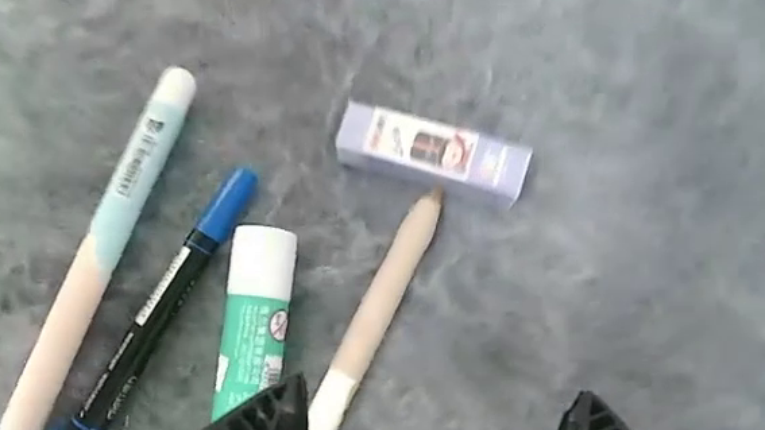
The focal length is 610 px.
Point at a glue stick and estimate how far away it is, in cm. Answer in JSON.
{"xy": [257, 318], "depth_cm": 18.2}
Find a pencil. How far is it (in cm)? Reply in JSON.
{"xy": [377, 299], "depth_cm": 19.2}
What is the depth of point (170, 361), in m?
0.198
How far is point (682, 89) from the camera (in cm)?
21.1
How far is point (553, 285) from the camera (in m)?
0.197
